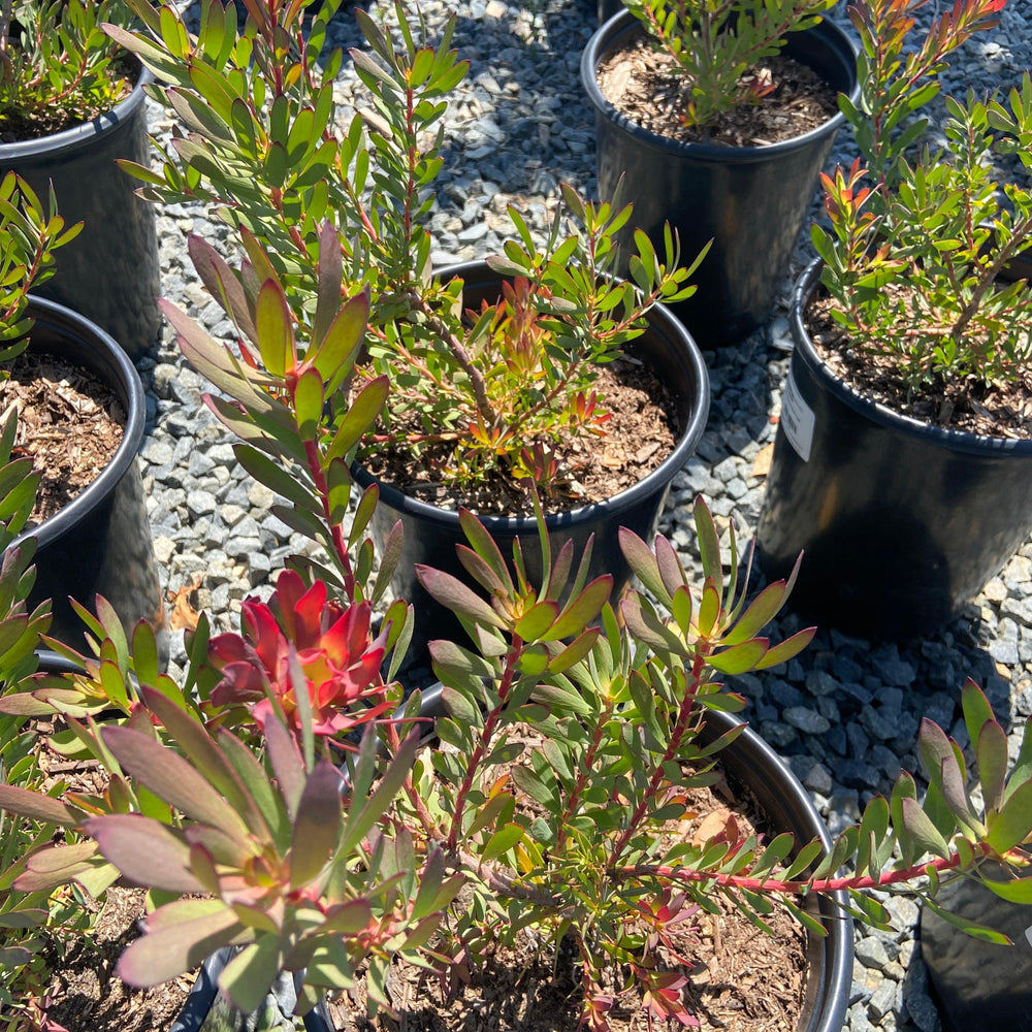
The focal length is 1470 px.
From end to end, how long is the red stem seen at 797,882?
Approx. 16.5cm
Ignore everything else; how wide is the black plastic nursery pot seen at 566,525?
Approx. 23.5cm
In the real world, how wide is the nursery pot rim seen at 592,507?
Approx. 20.7cm
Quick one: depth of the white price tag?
Approx. 103.2cm
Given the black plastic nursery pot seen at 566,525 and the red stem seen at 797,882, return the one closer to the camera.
The red stem
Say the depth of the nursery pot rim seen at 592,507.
Approx. 91.4cm
